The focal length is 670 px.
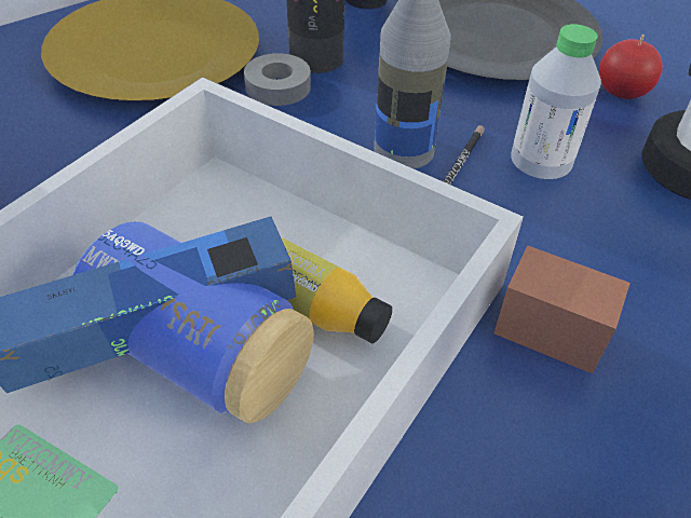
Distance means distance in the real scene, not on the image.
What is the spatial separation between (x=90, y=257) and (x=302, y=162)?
7.59 inches

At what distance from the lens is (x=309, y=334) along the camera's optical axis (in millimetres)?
435

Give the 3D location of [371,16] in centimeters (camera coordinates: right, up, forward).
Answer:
(3.2, 29.4, 81.3)

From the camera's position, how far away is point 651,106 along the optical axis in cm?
70.0

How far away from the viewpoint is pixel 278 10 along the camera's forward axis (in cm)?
81.8

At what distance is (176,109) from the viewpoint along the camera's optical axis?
0.553 m

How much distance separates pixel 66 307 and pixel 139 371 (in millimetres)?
81

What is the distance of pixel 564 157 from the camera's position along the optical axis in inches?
23.57

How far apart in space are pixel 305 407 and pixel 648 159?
40.3cm

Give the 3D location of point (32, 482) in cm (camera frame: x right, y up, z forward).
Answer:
(-18.8, -13.5, 41.2)

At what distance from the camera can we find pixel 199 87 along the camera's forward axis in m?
0.572

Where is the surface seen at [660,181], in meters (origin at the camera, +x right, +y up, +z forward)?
(0.291, 0.071, 0.609)

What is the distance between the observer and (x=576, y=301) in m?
0.449

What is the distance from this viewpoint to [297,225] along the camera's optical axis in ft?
1.856

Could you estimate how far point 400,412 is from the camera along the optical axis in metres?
0.399
